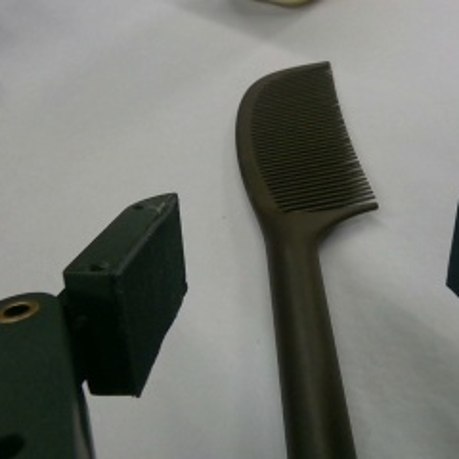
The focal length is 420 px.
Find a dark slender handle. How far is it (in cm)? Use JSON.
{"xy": [314, 408], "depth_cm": 12.2}
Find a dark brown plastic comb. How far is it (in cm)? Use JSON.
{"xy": [306, 186], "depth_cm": 16.9}
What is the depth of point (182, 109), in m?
0.229
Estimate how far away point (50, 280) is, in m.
0.183
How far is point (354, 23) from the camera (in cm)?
23.8
